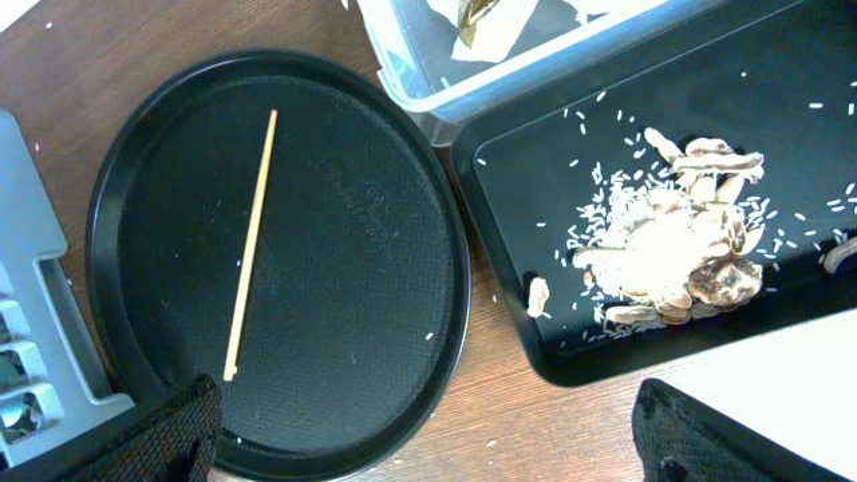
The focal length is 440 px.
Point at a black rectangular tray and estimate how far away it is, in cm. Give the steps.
Location: (725, 79)
Edges: (642, 44), (729, 342)
Apparent span = √((729 − 642)² + (342 − 44)²) = 310 px
Actual span ≈ 20.1 cm
Depth = focal length × actual span ÷ apparent span = 440 × 20.1 ÷ 310 = 28.5 cm
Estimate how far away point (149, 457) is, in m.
0.072
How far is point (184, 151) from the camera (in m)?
0.391
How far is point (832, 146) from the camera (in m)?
0.270
